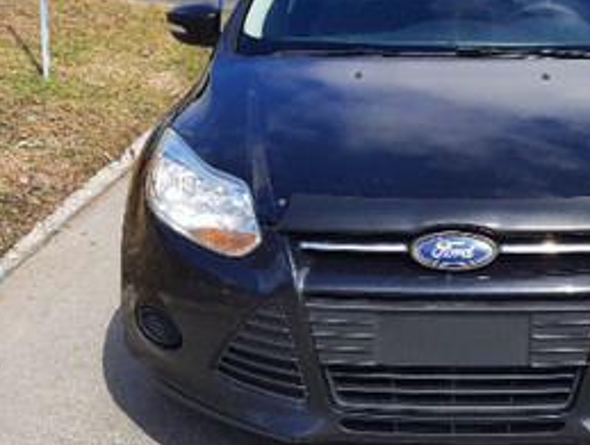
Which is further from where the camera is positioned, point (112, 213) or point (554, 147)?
point (112, 213)

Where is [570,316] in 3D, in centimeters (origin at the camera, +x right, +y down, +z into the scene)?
(68, 23, 251)

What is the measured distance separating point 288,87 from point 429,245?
3.06ft

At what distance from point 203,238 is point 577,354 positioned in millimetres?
1021

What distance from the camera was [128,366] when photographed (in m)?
3.79

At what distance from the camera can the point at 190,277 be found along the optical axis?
279cm

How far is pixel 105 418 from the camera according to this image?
3418 mm

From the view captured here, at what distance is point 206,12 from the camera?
4192 millimetres

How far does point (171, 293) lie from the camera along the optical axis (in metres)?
2.85

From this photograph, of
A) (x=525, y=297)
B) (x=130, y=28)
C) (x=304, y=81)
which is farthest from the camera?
(x=130, y=28)

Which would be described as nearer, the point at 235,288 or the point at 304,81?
the point at 235,288

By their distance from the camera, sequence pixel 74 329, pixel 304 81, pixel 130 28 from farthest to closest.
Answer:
pixel 130 28 > pixel 74 329 > pixel 304 81

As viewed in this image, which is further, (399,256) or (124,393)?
(124,393)

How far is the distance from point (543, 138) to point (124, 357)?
1794mm

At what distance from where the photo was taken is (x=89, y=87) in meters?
7.84

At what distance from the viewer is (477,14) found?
3795 millimetres

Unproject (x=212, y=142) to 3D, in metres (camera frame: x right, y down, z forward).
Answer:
(-0.23, -0.23, 3.02)

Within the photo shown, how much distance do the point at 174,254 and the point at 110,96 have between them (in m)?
5.05

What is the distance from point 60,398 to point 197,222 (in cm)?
107

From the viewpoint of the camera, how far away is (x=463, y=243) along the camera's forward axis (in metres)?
2.54

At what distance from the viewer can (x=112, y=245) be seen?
5.05m

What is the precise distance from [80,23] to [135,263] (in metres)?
8.19

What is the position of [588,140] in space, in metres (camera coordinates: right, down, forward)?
(0.84, -0.23, 2.83)
